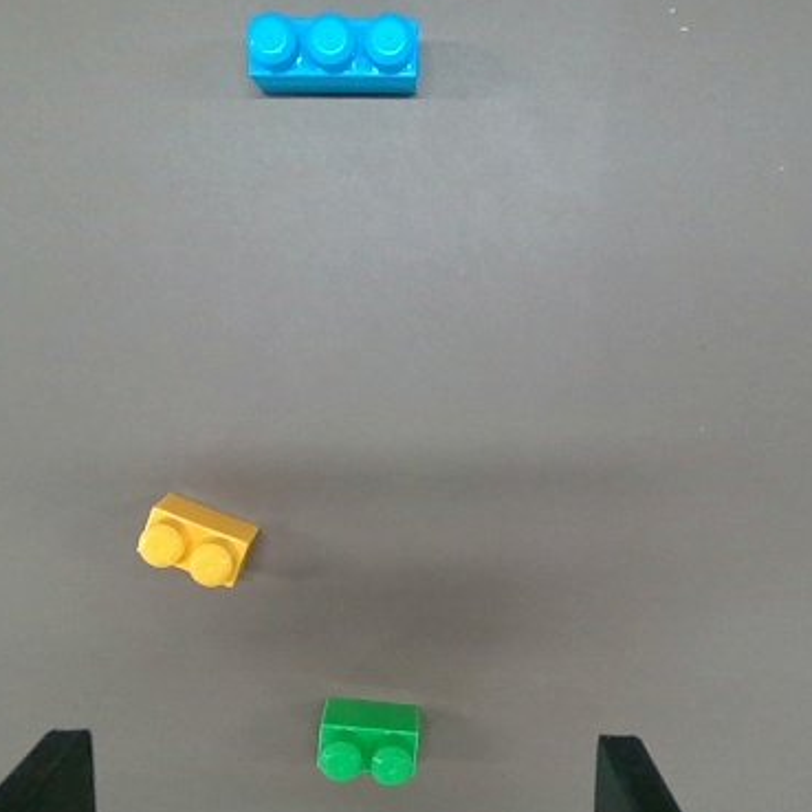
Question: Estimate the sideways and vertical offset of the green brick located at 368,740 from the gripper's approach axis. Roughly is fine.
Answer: left by 1 cm / down by 16 cm

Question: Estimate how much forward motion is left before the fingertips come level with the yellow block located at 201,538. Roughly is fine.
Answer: 35 cm

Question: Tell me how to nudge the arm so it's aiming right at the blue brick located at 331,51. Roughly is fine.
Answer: left by 3 cm / up by 24 cm

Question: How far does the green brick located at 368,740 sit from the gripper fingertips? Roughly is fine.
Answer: 39 cm

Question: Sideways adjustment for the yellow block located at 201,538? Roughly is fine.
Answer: left by 11 cm

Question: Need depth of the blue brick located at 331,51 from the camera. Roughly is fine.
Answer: 46 cm

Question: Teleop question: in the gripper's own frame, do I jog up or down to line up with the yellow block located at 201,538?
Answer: down

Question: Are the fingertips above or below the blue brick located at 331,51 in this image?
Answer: below

